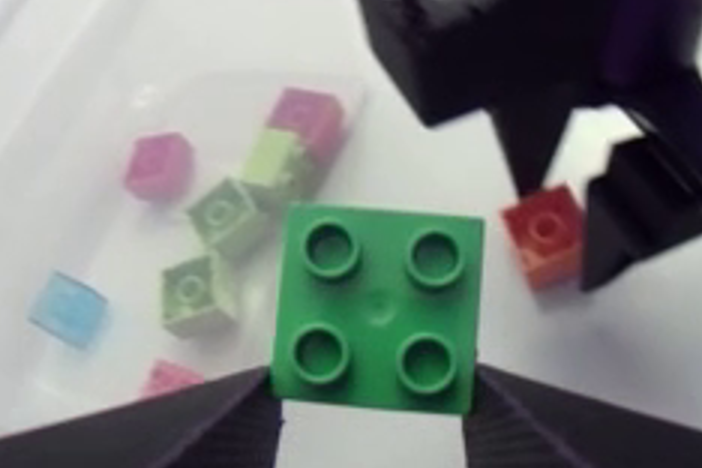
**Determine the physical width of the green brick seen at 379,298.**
0.031 meters.

